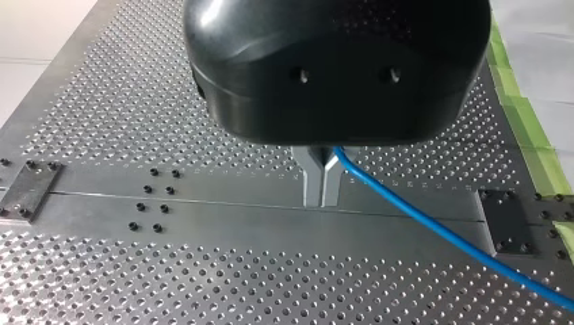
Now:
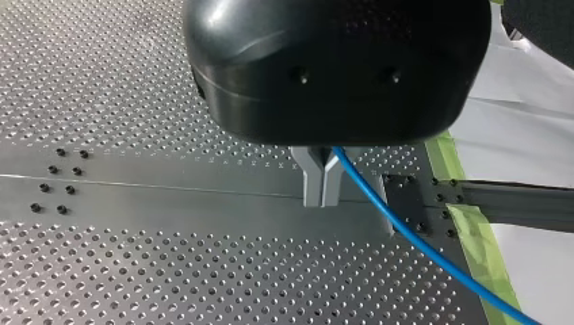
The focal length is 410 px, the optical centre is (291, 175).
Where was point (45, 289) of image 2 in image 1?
[144, 306]
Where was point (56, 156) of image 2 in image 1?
[150, 176]
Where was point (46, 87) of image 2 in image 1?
[138, 110]
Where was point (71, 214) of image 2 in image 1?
[166, 233]
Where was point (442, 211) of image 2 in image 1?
[548, 230]
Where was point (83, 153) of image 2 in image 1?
[175, 173]
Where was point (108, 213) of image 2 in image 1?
[200, 231]
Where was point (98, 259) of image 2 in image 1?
[192, 277]
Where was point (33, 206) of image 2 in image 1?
[131, 225]
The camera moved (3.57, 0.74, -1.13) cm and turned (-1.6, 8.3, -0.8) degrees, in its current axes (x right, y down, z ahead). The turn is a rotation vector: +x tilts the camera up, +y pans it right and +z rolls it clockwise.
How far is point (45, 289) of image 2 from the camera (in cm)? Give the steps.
Match in image 1: (144, 306)
Lens distortion: small
With the camera's turn undone = (144, 306) rotated by (1.6, -8.3, 0.8) degrees = (73, 299)
Parallax in x = 73 − 45 = 28 px
Pixels from centre = 73 − 291 = -218 px
Depth = (focal length × move right − pixels from centre × move ahead) ÷ parallax = (410 × 3.57 − (-218) × (-1.13)) ÷ 28 = (1463.7 − 246.34) ÷ 28 = 1217.36 ÷ 28 = 43.5 cm
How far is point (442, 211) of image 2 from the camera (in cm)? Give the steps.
Match in image 1: (548, 230)
Lens distortion: small
With the camera's turn undone = (548, 230) rotated by (1.6, -8.3, 0.8) degrees = (470, 218)
Parallax in x = 470 − 442 = 28 px
Pixels from centre = 470 − 291 = 179 px
Depth = (focal length × move right − pixels from centre × move ahead) ÷ parallax = (410 × 3.57 − 179 × (-1.13)) ÷ 28 = (1463.7 − (-202.27)) ÷ 28 = 1665.97 ÷ 28 = 59.5 cm
